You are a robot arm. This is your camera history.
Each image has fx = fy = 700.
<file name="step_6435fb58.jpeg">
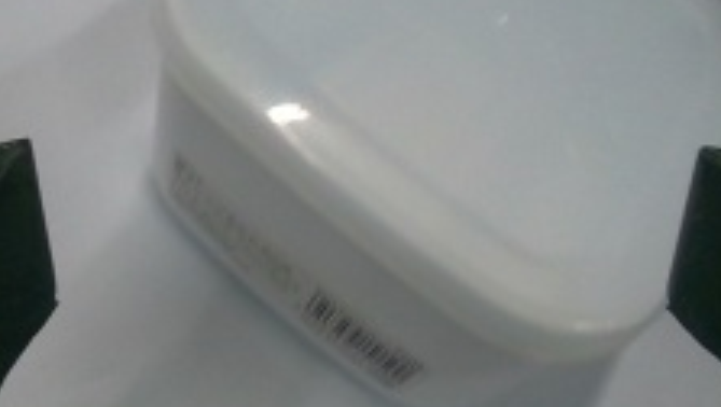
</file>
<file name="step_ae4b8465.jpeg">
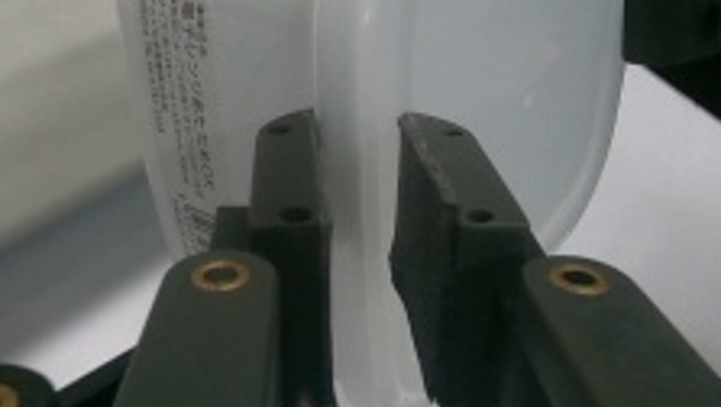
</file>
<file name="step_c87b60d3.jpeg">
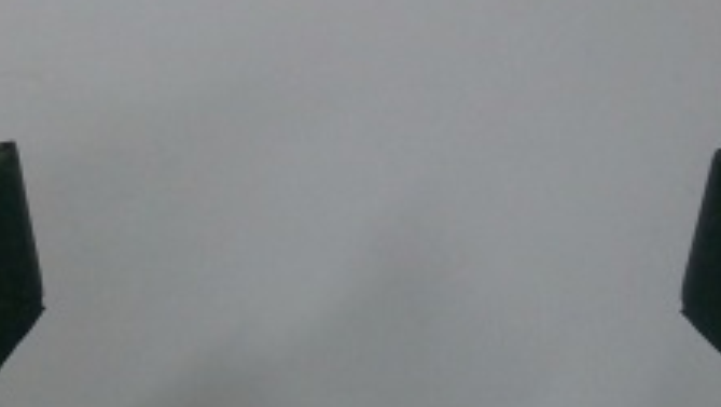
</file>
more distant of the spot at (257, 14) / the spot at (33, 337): spot at (257, 14)
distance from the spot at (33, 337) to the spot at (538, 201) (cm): 12.6
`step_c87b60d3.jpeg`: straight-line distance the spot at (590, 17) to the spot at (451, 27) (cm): 5.2
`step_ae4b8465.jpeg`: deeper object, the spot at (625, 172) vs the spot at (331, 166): spot at (625, 172)
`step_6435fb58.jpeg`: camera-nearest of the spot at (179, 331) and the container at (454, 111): container at (454, 111)
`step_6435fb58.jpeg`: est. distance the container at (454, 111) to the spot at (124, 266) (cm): 8.5
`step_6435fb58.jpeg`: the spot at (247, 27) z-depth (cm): 12.6
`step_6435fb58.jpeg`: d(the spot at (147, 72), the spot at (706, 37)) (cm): 14.5
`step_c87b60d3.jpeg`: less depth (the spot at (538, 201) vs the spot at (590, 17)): spot at (538, 201)
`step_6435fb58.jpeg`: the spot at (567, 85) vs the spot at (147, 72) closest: spot at (567, 85)
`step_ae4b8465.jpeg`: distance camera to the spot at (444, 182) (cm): 9.2
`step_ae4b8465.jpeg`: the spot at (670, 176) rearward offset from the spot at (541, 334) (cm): 40.4
